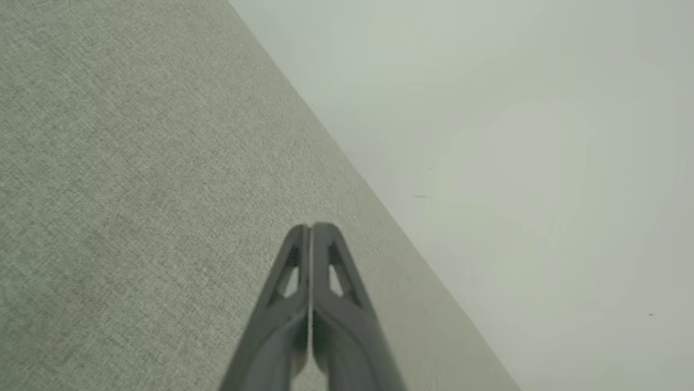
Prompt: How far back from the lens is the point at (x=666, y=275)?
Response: 27.2in

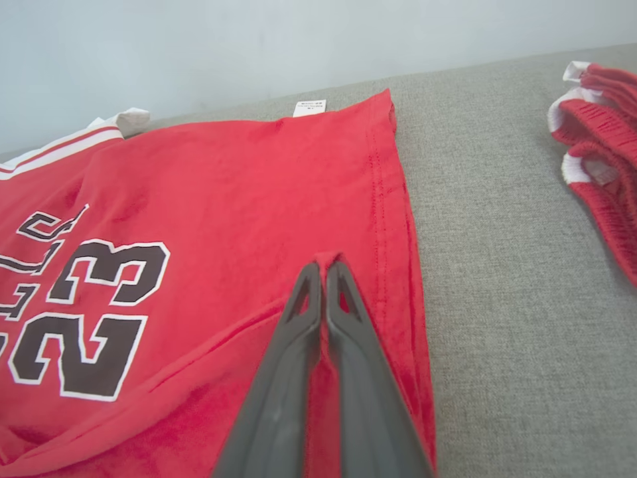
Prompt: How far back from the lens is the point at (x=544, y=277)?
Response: 5.8in

